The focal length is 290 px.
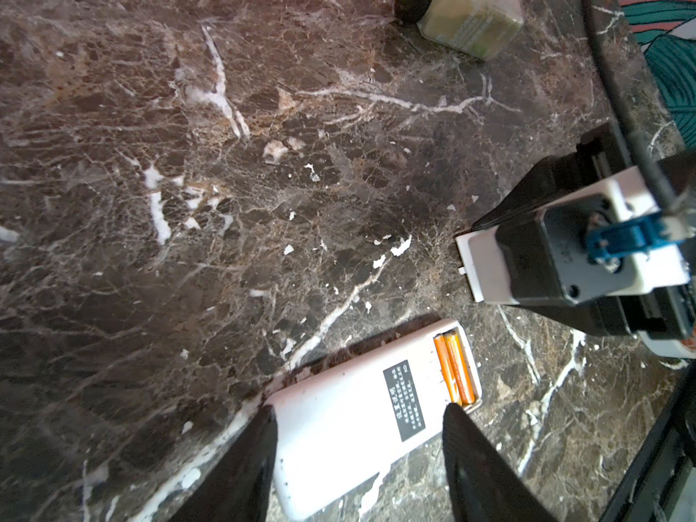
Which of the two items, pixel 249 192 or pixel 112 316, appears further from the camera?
pixel 249 192

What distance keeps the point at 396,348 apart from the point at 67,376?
0.15 metres

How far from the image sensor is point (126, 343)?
0.459 ft

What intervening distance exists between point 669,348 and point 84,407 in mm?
461

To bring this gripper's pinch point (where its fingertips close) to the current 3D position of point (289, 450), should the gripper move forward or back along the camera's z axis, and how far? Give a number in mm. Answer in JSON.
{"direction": "forward", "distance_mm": 46}

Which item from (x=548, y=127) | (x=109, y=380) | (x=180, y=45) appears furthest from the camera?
(x=548, y=127)

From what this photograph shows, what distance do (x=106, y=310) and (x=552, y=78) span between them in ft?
1.46

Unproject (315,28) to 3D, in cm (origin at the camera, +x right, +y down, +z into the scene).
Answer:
(-2.3, -15.9, 21.1)

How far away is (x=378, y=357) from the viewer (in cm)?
16.8

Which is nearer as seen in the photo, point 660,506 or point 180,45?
point 180,45

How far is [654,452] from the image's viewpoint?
26.8 cm

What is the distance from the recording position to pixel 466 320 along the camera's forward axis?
21.5cm

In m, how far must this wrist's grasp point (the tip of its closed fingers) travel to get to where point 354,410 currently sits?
0.07

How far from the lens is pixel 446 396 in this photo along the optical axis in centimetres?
17.9

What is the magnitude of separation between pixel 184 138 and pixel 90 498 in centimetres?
16.1

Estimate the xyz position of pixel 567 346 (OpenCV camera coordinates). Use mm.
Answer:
(191, 70, 250)

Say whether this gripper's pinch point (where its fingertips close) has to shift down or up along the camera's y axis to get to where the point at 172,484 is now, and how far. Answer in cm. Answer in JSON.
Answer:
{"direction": "down", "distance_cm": 4.6}

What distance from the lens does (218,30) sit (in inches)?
7.20

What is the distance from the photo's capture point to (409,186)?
21.7 cm

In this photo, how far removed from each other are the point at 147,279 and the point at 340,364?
10.6 cm

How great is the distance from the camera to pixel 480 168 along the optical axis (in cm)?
24.9

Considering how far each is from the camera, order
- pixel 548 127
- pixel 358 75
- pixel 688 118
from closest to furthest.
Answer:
1. pixel 358 75
2. pixel 548 127
3. pixel 688 118

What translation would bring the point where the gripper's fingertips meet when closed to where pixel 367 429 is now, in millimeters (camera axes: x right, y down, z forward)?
(8, 35, 61)

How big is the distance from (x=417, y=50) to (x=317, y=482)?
29.8 centimetres

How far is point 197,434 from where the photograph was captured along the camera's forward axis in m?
0.14

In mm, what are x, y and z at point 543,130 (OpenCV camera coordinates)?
(206, -128, 296)

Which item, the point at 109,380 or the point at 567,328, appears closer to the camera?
the point at 109,380
